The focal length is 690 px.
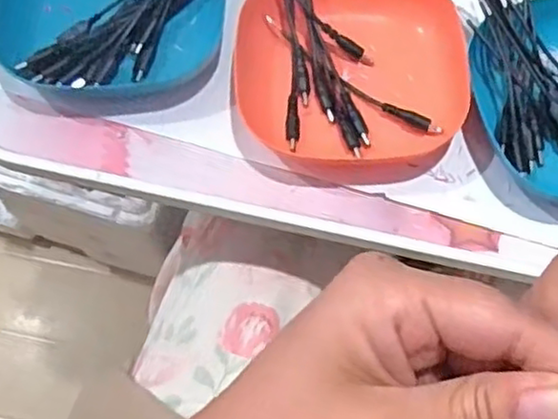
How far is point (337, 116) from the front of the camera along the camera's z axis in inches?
16.57

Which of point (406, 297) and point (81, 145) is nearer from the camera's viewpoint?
point (406, 297)

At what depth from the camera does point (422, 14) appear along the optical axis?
1.402ft

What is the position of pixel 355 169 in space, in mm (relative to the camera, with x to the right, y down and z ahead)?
(46, -24, 410)

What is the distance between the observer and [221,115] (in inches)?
17.28

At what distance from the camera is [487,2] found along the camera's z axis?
41.9 centimetres

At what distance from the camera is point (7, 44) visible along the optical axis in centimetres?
42.9

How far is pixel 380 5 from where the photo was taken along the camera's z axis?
0.44 meters

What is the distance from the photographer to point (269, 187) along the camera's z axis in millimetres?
414

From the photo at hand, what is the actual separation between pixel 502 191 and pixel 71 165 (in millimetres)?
259

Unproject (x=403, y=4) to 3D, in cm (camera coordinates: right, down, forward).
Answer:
(8.0, -13.2, 43.2)

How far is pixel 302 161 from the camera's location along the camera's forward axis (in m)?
0.41

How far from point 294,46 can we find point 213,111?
6.6 cm

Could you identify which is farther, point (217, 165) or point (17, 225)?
point (17, 225)

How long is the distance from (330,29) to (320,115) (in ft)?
0.19

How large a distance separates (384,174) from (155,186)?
0.445 ft

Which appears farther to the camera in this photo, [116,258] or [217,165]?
[116,258]

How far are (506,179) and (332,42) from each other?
5.56 inches

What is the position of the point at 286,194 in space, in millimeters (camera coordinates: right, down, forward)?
(5, -9, 411)

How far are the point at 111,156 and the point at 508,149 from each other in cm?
23.7

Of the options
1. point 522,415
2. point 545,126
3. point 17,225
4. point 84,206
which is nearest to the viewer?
point 522,415

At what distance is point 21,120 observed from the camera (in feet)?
1.44

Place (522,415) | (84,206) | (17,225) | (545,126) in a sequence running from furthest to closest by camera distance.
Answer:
1. (17,225)
2. (84,206)
3. (545,126)
4. (522,415)
